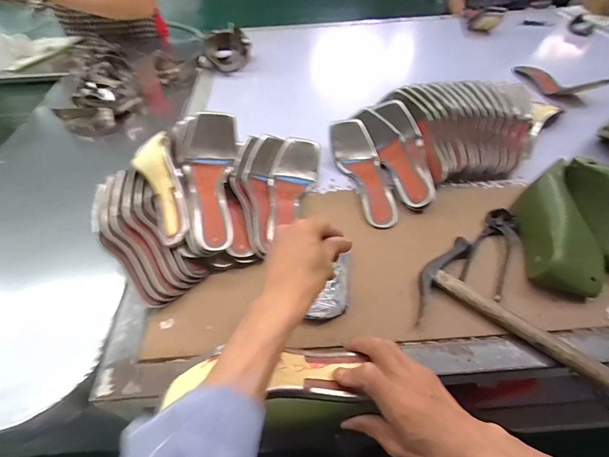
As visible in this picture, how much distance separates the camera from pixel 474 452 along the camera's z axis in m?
0.280

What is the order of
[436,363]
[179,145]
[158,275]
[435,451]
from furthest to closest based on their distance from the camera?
[179,145]
[158,275]
[436,363]
[435,451]

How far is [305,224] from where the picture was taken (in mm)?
332

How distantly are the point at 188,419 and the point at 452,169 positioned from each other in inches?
22.08

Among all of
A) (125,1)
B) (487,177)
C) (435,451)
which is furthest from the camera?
(125,1)

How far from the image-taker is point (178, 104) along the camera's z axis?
101.2cm

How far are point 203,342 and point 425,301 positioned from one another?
0.962 feet

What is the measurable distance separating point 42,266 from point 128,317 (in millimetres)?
617

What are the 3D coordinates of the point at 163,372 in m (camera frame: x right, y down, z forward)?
(-0.171, 0.176, 0.412)

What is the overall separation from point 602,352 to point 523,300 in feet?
0.323

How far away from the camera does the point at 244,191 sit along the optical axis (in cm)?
56.0

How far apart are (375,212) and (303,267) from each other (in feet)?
0.933

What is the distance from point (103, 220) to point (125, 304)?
0.136 metres

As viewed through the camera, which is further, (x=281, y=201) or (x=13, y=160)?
(x=13, y=160)

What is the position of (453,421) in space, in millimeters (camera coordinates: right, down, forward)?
(130, 168, 295)

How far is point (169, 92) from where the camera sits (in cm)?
97.4

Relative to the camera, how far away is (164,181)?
50.2 centimetres

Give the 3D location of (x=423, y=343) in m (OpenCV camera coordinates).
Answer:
(0.147, 0.142, 0.418)

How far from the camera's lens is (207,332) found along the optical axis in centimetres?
44.2

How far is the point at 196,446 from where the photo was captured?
200mm

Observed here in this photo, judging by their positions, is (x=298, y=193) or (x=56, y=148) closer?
(x=298, y=193)

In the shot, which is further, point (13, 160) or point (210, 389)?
point (13, 160)

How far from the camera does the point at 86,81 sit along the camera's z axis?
810mm
